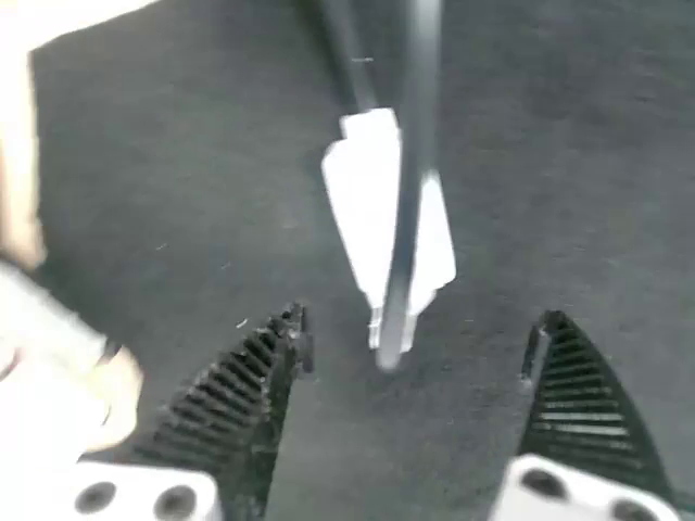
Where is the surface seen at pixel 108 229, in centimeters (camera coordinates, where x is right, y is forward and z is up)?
(-8.5, 18.1, 0.9)

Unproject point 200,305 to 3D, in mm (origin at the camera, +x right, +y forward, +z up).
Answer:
(-56, 197, -21)

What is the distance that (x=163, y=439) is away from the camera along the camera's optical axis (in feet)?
0.285

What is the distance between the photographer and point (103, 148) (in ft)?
0.541

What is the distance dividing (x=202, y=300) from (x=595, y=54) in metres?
0.158

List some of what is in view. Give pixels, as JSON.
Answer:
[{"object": "white two-prong plug", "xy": [387, 217]}]

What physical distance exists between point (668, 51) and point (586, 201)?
0.159 feet

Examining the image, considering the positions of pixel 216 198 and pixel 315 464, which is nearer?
pixel 216 198

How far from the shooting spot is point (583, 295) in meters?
0.182

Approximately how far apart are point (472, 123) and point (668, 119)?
2.30 inches

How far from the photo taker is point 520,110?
0.495 feet

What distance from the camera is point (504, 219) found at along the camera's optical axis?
0.169m

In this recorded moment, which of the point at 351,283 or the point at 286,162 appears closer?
the point at 286,162

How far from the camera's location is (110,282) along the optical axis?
0.634 feet

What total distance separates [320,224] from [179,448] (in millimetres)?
102

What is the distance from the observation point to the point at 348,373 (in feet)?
0.688

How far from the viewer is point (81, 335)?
0.681 feet
